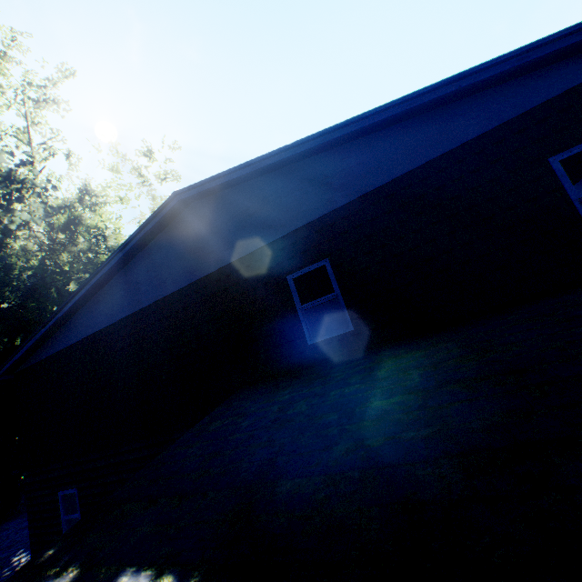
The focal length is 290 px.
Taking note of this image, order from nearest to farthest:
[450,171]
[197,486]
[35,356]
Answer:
[197,486], [450,171], [35,356]

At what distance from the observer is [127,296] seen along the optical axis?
8.80m

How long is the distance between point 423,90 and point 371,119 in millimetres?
928

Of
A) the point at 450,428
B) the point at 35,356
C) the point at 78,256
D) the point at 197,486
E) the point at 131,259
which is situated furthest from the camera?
the point at 78,256

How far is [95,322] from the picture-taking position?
9352 millimetres

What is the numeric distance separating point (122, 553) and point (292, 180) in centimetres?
656

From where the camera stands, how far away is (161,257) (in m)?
8.32

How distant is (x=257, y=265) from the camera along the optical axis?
694 cm

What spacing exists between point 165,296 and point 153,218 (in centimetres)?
211

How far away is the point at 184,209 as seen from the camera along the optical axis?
8039 mm

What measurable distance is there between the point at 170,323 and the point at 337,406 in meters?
5.80

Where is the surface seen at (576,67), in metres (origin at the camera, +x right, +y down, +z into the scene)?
(4.59, -3.58, 4.67)

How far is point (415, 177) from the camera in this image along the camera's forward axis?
559cm

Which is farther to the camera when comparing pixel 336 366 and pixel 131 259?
pixel 131 259

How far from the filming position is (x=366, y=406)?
3.42 metres

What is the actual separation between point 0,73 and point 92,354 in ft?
52.6

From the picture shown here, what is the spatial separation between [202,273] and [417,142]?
572cm

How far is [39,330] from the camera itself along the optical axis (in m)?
9.66

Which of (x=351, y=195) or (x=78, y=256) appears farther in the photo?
(x=78, y=256)

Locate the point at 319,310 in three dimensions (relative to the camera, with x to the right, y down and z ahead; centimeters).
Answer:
(165, 112, 1672)

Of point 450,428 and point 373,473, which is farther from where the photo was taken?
point 450,428

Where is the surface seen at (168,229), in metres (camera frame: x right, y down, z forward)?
(-3.48, -1.75, 8.28)

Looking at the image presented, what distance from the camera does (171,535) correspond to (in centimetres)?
250
